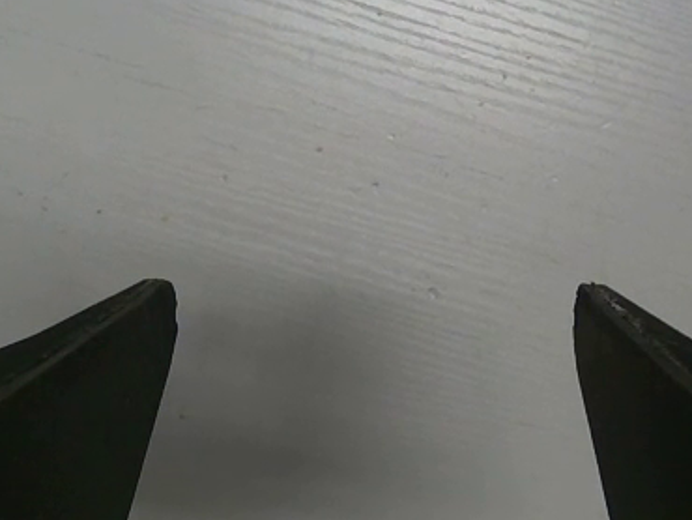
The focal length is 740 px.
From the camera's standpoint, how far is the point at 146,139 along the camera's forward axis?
0.798 ft

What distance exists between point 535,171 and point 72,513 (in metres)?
0.19

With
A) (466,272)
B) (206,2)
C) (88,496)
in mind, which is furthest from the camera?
(466,272)

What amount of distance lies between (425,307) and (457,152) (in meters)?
0.06

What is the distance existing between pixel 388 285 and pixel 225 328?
57 millimetres

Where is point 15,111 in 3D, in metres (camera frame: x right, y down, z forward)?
(-0.105, -0.048, 0.240)

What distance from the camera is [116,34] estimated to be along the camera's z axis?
0.777ft

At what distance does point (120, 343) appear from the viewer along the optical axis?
0.13 m

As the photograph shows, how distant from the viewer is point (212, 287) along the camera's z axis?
0.830 ft

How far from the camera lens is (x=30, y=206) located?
245 mm

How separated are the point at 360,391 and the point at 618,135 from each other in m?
0.13

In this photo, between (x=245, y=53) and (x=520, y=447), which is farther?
(x=520, y=447)

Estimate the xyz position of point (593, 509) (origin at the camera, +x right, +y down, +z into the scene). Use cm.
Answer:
(9.4, 9.4, 27.6)

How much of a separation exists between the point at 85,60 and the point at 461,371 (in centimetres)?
16.4

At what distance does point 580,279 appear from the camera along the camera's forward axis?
260 millimetres

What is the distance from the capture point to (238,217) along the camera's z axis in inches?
9.82

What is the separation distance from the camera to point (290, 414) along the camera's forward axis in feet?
0.86

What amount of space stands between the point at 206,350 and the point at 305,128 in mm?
83

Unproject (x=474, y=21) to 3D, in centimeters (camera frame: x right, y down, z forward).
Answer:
(4.3, -8.1, 24.2)

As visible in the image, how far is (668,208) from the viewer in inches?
10.11

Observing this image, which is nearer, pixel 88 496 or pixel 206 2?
pixel 88 496

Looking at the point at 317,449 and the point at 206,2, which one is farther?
the point at 317,449

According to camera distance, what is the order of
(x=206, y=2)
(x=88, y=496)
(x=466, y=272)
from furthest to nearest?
(x=466, y=272) > (x=206, y=2) > (x=88, y=496)
